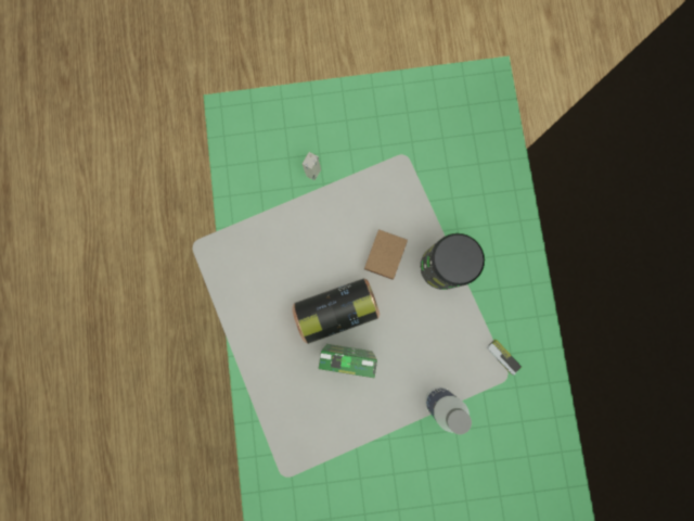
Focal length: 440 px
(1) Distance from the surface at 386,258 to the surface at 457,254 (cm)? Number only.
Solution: 12
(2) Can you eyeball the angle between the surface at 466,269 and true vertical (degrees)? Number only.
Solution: 90
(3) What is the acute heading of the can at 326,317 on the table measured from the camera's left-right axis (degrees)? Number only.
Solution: 19
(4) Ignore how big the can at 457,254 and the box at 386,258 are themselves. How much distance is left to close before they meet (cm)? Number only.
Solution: 3
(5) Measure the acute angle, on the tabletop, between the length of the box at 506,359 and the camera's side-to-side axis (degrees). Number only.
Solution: 48
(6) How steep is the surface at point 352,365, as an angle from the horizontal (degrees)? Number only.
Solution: 0
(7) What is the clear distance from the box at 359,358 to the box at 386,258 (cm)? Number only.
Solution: 12
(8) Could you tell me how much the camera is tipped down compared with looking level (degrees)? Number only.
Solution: 83
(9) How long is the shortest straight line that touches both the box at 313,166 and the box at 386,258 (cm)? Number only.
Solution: 14
